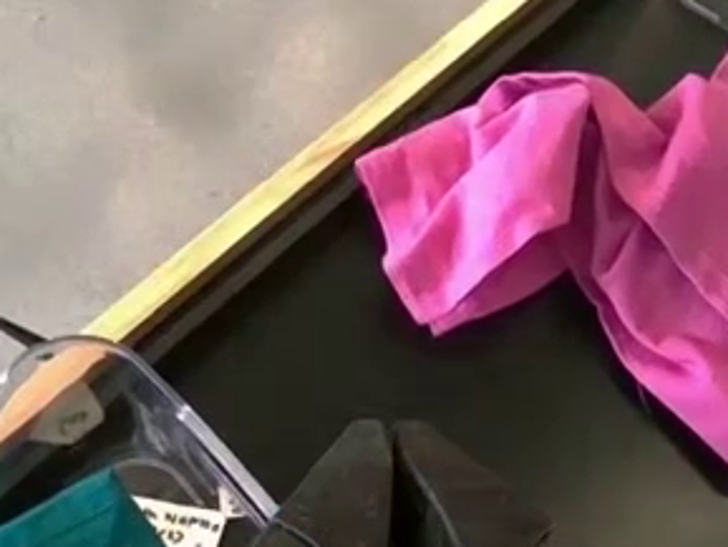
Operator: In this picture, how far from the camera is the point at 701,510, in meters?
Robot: 0.353m, roughly.
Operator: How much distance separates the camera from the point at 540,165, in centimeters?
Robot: Its depth is about 34.9cm.
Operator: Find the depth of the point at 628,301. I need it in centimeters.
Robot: Roughly 36.4cm.
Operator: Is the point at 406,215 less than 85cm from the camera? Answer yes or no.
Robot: yes
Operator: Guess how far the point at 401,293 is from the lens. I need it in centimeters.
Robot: I'd estimate 36.9cm.
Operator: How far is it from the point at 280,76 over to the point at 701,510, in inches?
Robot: Around 52.1in, point to point.
